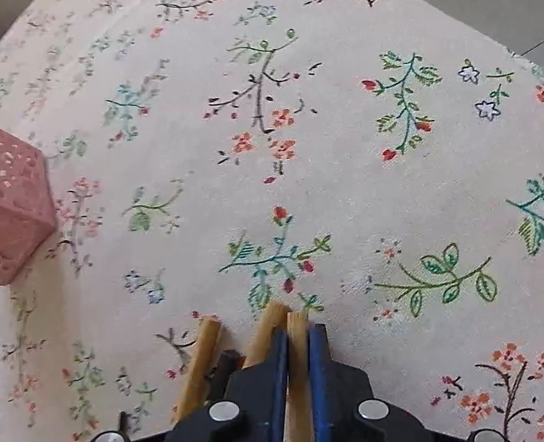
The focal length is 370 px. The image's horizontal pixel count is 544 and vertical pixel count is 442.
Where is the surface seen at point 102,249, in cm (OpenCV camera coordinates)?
(-8.5, 1.3, 17.2)

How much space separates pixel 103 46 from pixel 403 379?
27.7 cm

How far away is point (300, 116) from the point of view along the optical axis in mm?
153

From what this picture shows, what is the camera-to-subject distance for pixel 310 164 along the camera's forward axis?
0.477ft

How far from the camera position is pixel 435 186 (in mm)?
125

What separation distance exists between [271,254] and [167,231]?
0.051m

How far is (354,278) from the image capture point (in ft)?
0.415

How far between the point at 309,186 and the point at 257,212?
2.3 cm

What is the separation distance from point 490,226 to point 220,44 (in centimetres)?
16.0

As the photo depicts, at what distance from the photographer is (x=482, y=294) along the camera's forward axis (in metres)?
0.109

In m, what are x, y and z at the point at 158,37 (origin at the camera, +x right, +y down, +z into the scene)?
(-0.073, -0.117, 0.208)

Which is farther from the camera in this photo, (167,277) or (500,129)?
(167,277)

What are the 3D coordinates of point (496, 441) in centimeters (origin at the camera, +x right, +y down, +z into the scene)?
(4.7, 4.6, 5.7)

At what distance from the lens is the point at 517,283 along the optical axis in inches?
4.14

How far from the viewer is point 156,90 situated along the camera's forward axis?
19.2 centimetres

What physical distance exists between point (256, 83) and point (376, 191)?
0.079m

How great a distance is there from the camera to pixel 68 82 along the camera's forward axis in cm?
23.5

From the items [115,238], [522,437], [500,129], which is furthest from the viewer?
[115,238]

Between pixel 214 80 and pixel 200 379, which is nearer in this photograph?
pixel 200 379

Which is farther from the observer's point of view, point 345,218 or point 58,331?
point 58,331

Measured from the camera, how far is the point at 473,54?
0.133 meters

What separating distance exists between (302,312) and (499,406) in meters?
0.079

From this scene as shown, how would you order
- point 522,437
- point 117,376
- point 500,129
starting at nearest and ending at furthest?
point 522,437, point 500,129, point 117,376
